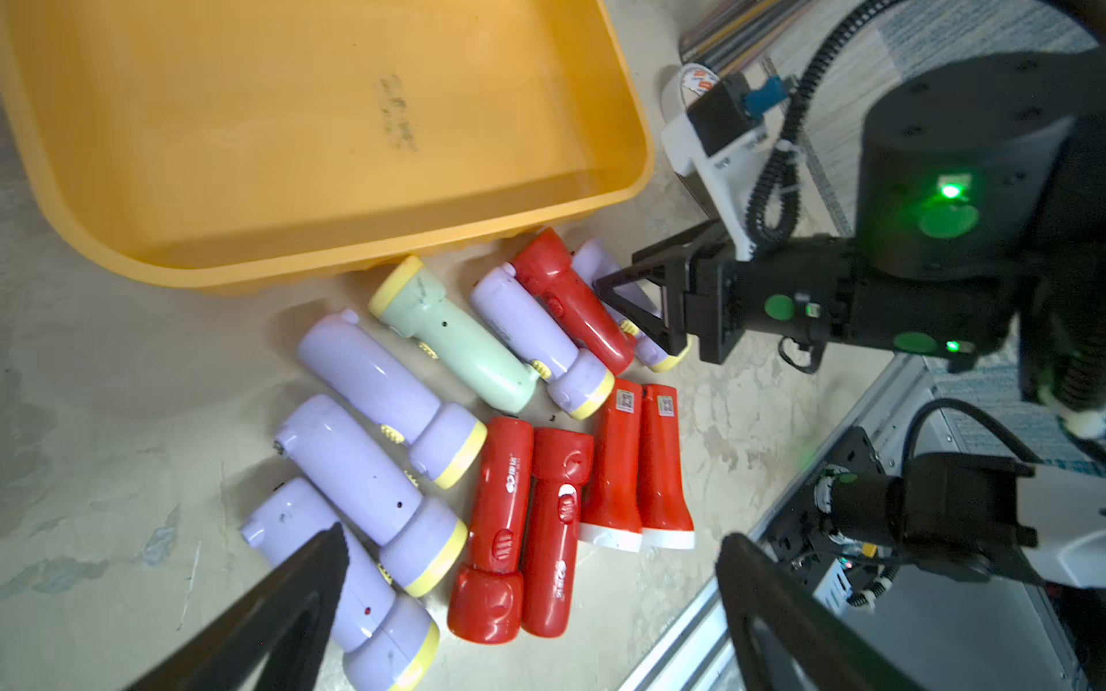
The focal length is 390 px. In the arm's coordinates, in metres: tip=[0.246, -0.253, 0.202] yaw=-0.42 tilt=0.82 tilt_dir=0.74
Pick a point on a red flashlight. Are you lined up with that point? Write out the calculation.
Red flashlight: pixel (547, 277)
Where the gripper would land if it went straight down: (433, 492)
Gap right in the picture: about 0.073 m
Gap up in the picture: about 0.139 m
Picture right, in the arm's axes = (cos(yaw), sin(yaw)) = (cos(-0.42), sin(-0.42)) = (0.913, -0.408)
Picture up, in the arm's axes = (-sin(yaw), cos(yaw)) = (0.408, 0.913)
Move = gap right * picture right + gap up * picture up = 0.073 * (0.913, -0.408) + 0.139 * (0.408, 0.913) = (0.123, 0.097) m
Target = tip + move = (0.246, -0.253) + (0.123, 0.097) = (0.369, -0.156) m
Length of the move = sqrt(0.123^2 + 0.097^2) = 0.157 m
Lined up (within 0.02 m)? 0.157 >= 0.02, so no
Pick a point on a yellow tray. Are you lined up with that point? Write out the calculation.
Yellow tray: pixel (243, 140)
Where the gripper would land if it went straight down: (433, 492)
Gap right in the picture: about -0.131 m
Gap up in the picture: about 0.204 m
Picture right, in the arm's axes = (cos(yaw), sin(yaw)) = (cos(-0.42), sin(-0.42)) = (0.913, -0.408)
Picture up, in the arm's axes = (-sin(yaw), cos(yaw)) = (0.408, 0.913)
Move = gap right * picture right + gap up * picture up = -0.131 * (0.913, -0.408) + 0.204 * (0.408, 0.913) = (-0.036, 0.240) m
Target = tip + move = (0.246, -0.253) + (-0.036, 0.240) = (0.210, -0.013) m
Length of the move = sqrt((-0.036)^2 + 0.240^2) = 0.243 m
Lined up (within 0.02 m)? 0.243 >= 0.02, so no
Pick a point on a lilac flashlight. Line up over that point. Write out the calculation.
Lilac flashlight: pixel (581, 382)
Where the gripper would land if it went straight down: (433, 492)
Gap right in the picture: about 0.096 m
Gap up in the picture: about 0.066 m
Picture right, in the arm's axes = (cos(yaw), sin(yaw)) = (cos(-0.42), sin(-0.42)) = (0.913, -0.408)
Picture up, in the arm's axes = (-sin(yaw), cos(yaw)) = (0.408, 0.913)
Move = gap right * picture right + gap up * picture up = 0.096 * (0.913, -0.408) + 0.066 * (0.408, 0.913) = (0.115, 0.021) m
Target = tip + move = (0.246, -0.253) + (0.115, 0.021) = (0.361, -0.232) m
Length of the move = sqrt(0.115^2 + 0.021^2) = 0.117 m
Lined up before moving (within 0.02 m)? 0.117 >= 0.02, so no
